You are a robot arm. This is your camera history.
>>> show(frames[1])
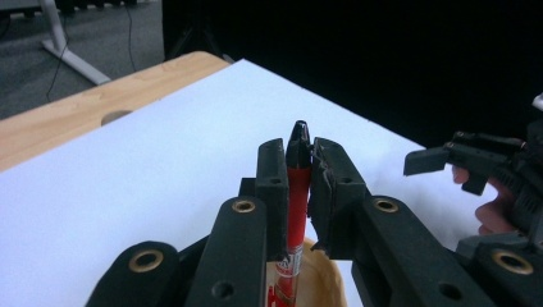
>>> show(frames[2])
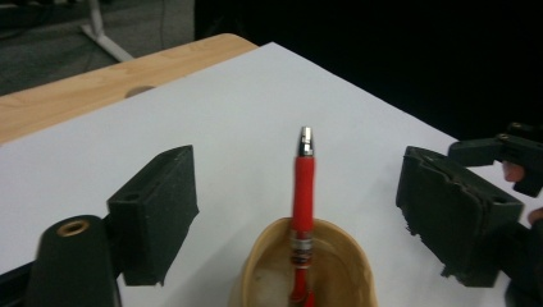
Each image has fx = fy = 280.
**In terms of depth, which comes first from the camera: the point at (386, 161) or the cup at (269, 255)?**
The cup at (269, 255).

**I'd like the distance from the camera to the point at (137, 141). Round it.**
Around 11 in.

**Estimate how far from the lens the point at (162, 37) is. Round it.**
Around 67 in.

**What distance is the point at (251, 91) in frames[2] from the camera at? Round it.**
Around 15 in.

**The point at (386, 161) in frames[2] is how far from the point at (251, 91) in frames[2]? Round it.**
Around 8 in.

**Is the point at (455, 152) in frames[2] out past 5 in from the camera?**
Yes.

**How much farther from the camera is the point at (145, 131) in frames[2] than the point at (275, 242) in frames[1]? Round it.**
8 in.

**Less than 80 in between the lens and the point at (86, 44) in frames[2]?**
Yes.

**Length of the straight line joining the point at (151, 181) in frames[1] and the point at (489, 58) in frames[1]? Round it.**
Around 31 in.

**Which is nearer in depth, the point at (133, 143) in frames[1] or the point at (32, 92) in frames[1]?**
The point at (133, 143) in frames[1].

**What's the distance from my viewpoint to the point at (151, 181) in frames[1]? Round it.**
Around 11 in.

